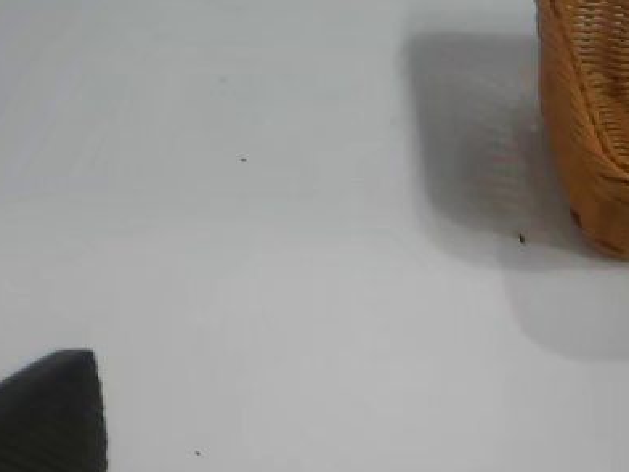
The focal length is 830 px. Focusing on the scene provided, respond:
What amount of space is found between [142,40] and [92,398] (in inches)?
17.98

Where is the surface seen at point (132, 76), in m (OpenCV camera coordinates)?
(-0.111, -0.099, 0.527)

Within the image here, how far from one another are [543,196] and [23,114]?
0.307m

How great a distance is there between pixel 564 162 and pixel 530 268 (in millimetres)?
61

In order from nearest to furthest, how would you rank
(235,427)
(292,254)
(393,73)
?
(235,427) → (292,254) → (393,73)

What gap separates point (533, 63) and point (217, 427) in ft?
1.088

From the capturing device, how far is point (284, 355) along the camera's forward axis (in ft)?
1.343

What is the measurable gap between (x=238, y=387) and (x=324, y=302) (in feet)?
0.210

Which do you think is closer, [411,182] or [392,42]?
[411,182]

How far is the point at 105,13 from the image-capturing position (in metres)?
0.563

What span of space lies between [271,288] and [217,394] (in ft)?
0.213

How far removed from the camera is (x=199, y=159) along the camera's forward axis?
1.599ft

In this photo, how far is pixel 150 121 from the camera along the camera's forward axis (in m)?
0.505

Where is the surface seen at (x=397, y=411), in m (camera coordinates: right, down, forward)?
(0.039, 0.083, 0.392)

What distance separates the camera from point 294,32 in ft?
1.847

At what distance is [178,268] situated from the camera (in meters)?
0.439

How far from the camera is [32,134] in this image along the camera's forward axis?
493mm

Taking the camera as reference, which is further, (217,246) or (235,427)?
(217,246)

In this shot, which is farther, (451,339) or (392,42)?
(392,42)

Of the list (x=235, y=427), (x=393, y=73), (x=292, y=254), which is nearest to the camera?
(x=235, y=427)

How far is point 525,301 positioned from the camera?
43.5cm

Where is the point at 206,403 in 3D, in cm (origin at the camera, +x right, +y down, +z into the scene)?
(-5.0, 7.8, 39.2)

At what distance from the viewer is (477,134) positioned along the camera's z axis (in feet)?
1.681
